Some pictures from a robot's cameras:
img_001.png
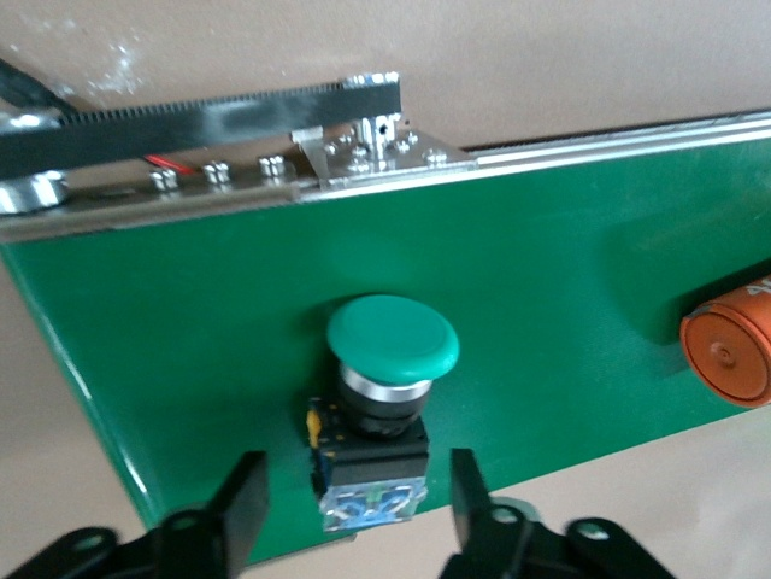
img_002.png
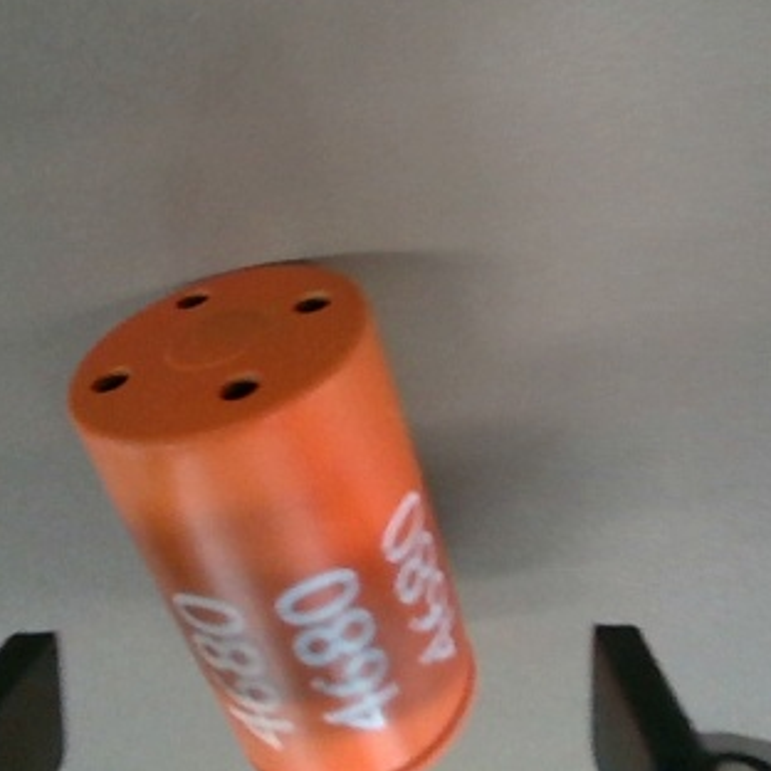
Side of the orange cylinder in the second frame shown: left.
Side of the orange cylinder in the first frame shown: right.
